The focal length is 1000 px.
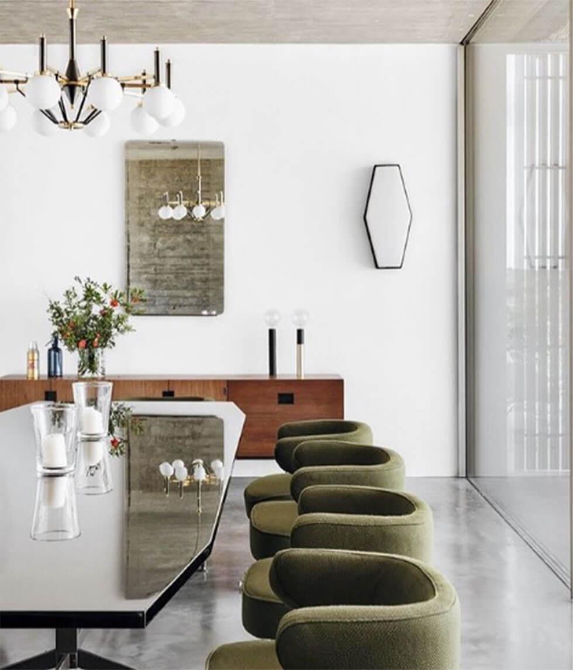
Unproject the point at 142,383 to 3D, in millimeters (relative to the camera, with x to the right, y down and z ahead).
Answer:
(-921, 309, 6434)

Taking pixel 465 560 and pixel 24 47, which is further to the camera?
pixel 24 47

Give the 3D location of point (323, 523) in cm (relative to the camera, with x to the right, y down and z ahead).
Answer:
(9, 46, 244)

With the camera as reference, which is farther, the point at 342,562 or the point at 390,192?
the point at 390,192

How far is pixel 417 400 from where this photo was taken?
6.96 metres

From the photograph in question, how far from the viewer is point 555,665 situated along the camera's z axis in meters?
3.48

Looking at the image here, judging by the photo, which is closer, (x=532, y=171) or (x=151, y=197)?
(x=532, y=171)

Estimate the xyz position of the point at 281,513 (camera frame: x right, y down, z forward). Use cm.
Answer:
(-2, 63, 353)

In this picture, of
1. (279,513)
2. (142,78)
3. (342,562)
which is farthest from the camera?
(142,78)

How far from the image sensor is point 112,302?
20.1 ft

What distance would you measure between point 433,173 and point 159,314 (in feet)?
6.95

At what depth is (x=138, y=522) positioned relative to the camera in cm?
239

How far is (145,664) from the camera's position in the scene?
344cm

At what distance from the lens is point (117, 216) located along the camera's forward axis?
6895mm

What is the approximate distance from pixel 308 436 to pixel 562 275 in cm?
148

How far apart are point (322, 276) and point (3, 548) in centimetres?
492

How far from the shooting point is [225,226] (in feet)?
22.6

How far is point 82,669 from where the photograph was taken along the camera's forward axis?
3.25 meters

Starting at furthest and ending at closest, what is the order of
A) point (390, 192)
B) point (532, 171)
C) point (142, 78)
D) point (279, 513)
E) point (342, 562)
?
point (390, 192) → point (532, 171) → point (142, 78) → point (279, 513) → point (342, 562)

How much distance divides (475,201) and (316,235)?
3.60 feet

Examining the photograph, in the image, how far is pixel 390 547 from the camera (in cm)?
240

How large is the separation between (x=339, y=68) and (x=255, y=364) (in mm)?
2109

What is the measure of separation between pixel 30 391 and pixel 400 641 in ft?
16.3
